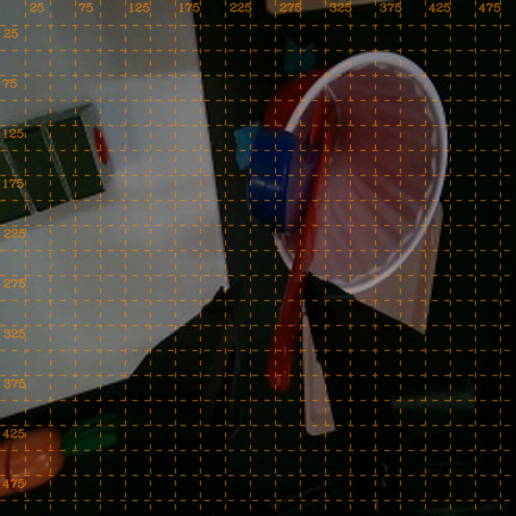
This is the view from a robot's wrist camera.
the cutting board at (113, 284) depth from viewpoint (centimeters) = 27.9
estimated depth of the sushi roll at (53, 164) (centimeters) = 20.2
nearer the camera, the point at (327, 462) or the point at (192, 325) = point at (192, 325)
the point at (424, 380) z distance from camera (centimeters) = 7.2
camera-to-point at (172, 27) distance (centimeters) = 22.5
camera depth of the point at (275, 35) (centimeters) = 24.2
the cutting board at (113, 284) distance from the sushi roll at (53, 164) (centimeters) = 10.0
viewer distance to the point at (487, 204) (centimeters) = 35.1
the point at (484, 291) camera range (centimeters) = 39.7
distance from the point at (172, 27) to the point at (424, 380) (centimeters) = 23.4
